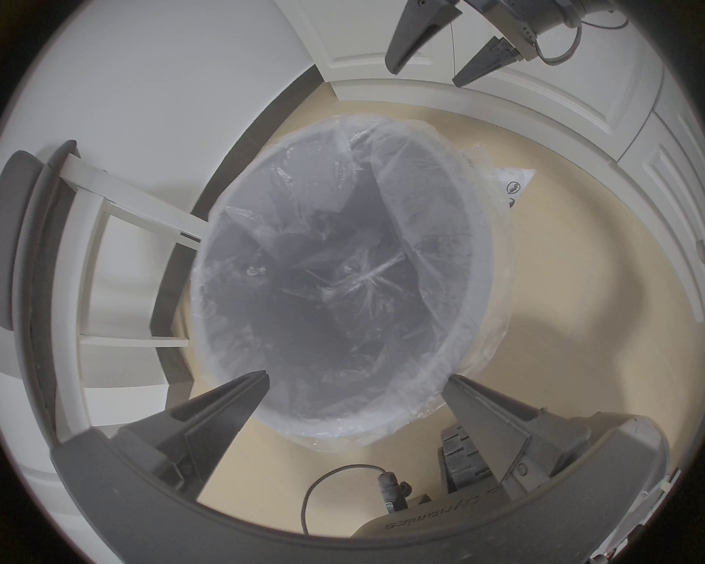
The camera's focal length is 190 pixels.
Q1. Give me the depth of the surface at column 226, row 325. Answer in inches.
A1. 6.0 in.

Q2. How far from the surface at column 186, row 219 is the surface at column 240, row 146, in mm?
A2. 542 mm.

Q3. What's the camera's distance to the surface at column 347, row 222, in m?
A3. 0.203 m.

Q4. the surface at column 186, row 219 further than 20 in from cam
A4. No.

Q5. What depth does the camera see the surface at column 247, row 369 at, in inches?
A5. 5.1 in.

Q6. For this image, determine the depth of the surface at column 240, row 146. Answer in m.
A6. 0.518 m.

